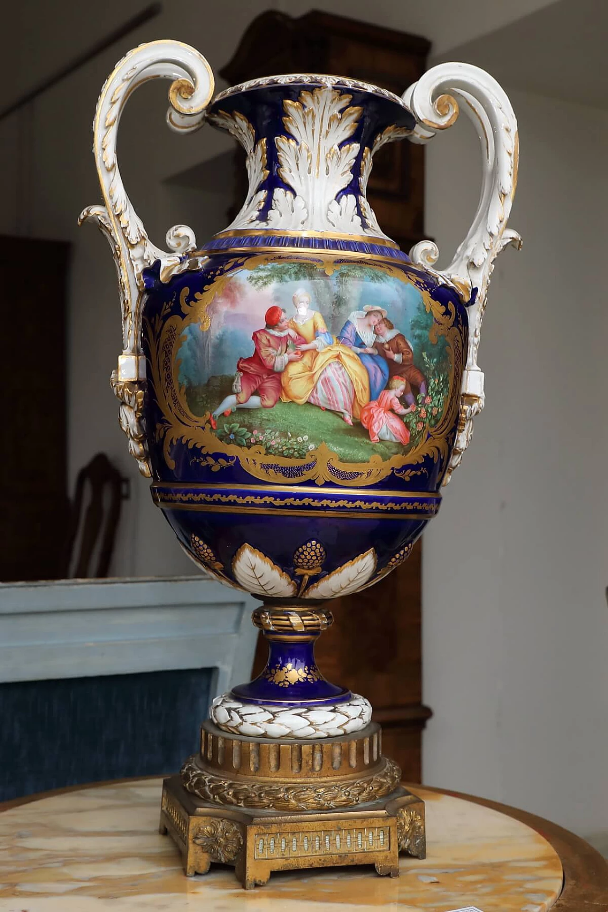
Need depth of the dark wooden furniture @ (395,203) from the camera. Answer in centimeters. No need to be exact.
443cm
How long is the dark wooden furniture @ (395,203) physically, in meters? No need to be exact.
2.10m
